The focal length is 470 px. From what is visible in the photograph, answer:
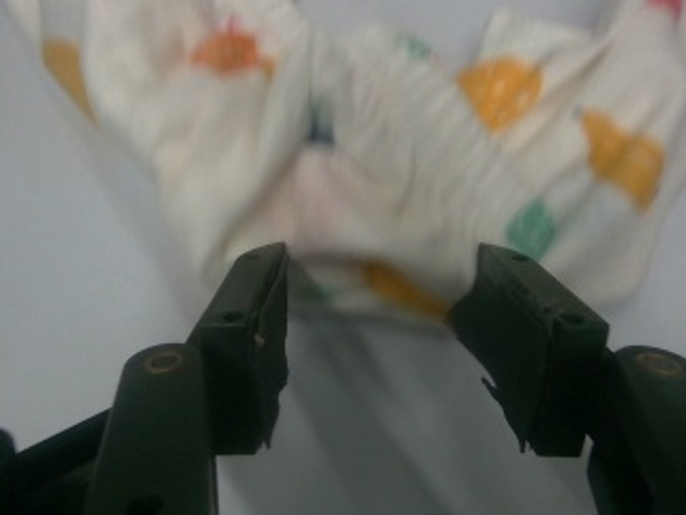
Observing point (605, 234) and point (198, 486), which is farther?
point (605, 234)

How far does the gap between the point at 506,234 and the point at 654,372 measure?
4.4 cm

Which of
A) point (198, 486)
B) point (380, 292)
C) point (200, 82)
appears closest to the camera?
point (198, 486)

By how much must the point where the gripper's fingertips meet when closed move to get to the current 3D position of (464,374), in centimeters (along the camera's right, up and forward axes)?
(2.3, -2.2, 0.2)

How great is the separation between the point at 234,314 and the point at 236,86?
0.239 feet

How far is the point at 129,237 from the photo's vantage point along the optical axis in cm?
12.3

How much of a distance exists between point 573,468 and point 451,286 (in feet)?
0.18

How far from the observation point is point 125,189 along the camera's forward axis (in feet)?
0.40

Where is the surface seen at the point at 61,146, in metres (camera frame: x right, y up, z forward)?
(-0.081, 0.032, 0.131)

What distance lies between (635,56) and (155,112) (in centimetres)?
12.6

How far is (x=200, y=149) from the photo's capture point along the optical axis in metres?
0.11

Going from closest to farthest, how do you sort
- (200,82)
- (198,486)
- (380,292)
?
1. (198,486)
2. (380,292)
3. (200,82)

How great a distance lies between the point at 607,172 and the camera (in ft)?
0.37

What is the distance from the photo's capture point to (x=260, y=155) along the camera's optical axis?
0.363 feet

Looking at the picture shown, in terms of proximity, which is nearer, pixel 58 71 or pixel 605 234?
pixel 605 234

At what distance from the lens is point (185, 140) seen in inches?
4.42

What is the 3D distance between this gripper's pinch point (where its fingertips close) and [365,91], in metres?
0.05

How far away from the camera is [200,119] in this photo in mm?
115

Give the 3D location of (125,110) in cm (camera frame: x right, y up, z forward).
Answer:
(-5.4, 3.6, 11.4)

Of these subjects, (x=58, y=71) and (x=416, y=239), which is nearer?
(x=416, y=239)

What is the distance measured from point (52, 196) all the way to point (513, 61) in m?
0.13

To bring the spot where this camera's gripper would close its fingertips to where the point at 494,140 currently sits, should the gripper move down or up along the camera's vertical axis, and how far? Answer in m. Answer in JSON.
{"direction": "up", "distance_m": 0.036}

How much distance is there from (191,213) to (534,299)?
0.07 metres

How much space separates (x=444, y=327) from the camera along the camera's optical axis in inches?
3.93

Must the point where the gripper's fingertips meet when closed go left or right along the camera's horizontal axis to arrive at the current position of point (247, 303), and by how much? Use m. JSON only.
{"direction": "left", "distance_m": 0.022}

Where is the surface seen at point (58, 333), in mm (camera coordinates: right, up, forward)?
(-71, -19, 114)

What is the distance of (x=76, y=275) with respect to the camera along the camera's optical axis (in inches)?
4.69
